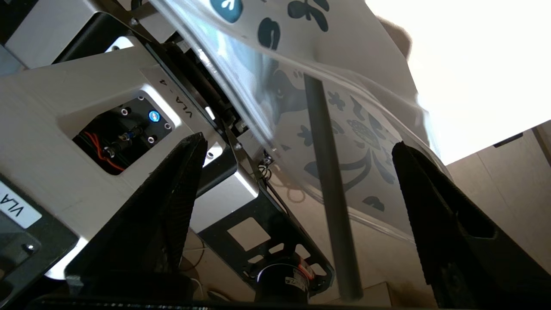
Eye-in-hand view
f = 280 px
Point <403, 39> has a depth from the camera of 21.4 centimetres.
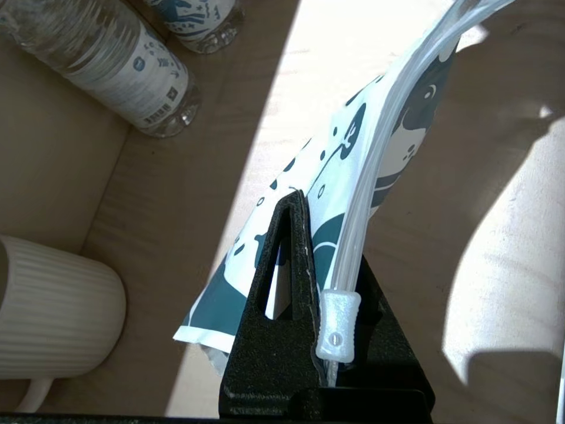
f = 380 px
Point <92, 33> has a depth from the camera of 24.5 centimetres.
